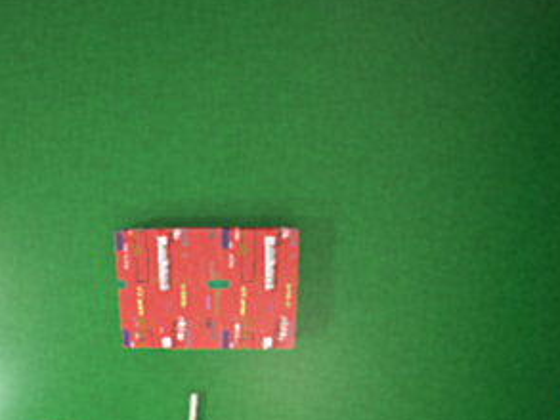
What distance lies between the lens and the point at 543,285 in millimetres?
455

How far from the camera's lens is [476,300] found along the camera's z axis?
0.44 meters

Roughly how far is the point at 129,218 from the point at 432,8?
15.97 inches

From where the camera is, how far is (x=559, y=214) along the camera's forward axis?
0.45m

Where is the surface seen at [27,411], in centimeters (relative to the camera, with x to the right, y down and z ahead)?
(-31.0, 24.1, 39.4)

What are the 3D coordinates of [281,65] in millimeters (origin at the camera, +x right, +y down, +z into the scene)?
(6, -146, 402)

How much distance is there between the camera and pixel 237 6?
393 mm

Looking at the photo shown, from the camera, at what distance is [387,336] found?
0.43 m

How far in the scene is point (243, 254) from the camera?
0.39 meters

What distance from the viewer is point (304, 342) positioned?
42.5 cm

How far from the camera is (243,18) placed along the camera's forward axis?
0.40 m
